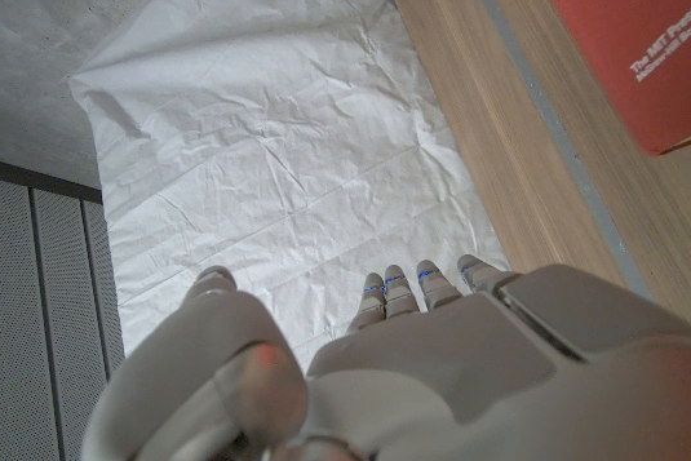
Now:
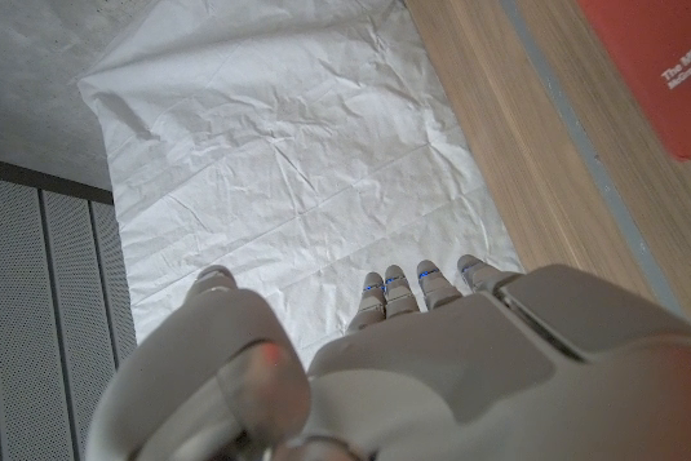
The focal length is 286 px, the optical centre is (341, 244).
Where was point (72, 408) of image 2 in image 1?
[59, 410]
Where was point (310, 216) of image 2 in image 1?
[299, 216]
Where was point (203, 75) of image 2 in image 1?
[194, 74]
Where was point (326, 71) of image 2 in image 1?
[316, 72]
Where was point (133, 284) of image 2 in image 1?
[120, 284]
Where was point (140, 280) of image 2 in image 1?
[127, 280]
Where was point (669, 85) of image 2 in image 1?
[638, 78]
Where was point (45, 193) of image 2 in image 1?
[36, 191]
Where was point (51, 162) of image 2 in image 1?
[42, 160]
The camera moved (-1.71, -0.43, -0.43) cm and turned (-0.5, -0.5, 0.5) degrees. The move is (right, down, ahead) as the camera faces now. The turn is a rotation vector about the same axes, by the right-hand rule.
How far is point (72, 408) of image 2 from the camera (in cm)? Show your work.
Match in image 1: (59, 410)
Lens distortion: small, but non-square pixels can throw off triangulation
Estimated depth ≈ 109.6 cm
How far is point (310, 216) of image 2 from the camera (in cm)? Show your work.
Match in image 1: (299, 216)
Lens distortion: small
Corrected for the turn = (299, 216) rotated by (0.5, 0.5, -0.5) degrees = (301, 214)
Disparity in x = 301 - 310 = -9 px, too small to triangulate
Estimated depth ≈ 60.1 cm
